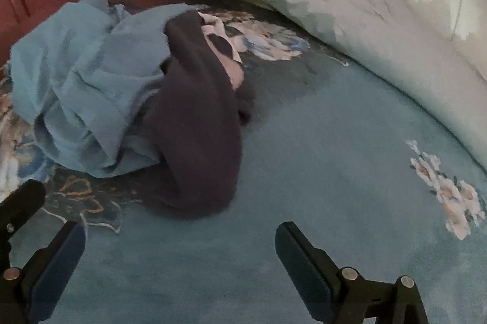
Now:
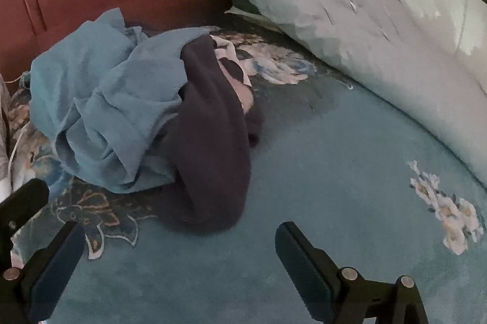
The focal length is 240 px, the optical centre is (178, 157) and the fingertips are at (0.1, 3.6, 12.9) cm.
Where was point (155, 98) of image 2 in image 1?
[134, 73]
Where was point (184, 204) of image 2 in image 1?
[169, 187]
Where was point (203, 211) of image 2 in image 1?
[190, 195]
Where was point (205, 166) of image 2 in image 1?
[190, 145]
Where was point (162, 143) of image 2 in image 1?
[144, 121]
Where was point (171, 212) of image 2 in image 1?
[156, 196]
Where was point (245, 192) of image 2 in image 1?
[235, 173]
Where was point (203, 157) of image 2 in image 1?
[188, 136]
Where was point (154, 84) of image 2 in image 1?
[134, 58]
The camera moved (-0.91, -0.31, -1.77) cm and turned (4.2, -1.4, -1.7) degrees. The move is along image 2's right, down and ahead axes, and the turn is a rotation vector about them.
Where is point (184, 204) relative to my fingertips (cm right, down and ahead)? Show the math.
In image 1: (169, 187)
Lens distortion: small
Corrected for the turn = (169, 187) rotated by (-4.2, 1.4, 1.7) degrees = (174, 205)
Parallax in x = 174 − 184 = -10 px
Pixels from centre = 174 − 178 = -4 px
Depth = (focal length × move right − pixels from centre × move ahead) ÷ parallax = (240 × (-0.91) − (-4) × (-1.77)) ÷ (-10) = (-218.4 − 7.08) ÷ (-10) = -225.48 ÷ (-10) = 22.5 cm
Right of the camera = (x − centre x) × depth ÷ focal length = (184 − 178) × 22.5 ÷ 240 = 0.6 cm
Down from the camera = (y − centre y) × depth ÷ focal length = (204 − 157) × 22.5 ÷ 240 = 4.4 cm
From the fingertips = (right, down, depth) − fingertips = (0.6, 4.4, 22.5) − (0.1, 3.6, 12.9) = (0.5, 0.8, 9.6) cm
Between the fingers? no
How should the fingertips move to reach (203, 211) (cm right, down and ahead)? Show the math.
In image 1: (190, 195)
Lens distortion: small
Corrected for the turn = (190, 195) rotated by (-4.2, 1.4, 1.7) degrees = (195, 214)
Parallax in x = 195 − 203 = -8 px, too small to triangulate
Depth by eye ≈ 21.0 cm
Right of the camera = (x − centre x) × depth ÷ focal length = (203 − 178) × 21.0 ÷ 240 = 2.2 cm
Down from the camera = (y − centre y) × depth ÷ focal length = (211 − 157) × 21.0 ÷ 240 = 4.7 cm
From the fingertips = (right, down, depth) − fingertips = (2.2, 4.7, 21.0) − (0.1, 3.6, 12.9) = (2.1, 1.1, 8.1) cm
Between the fingers? no
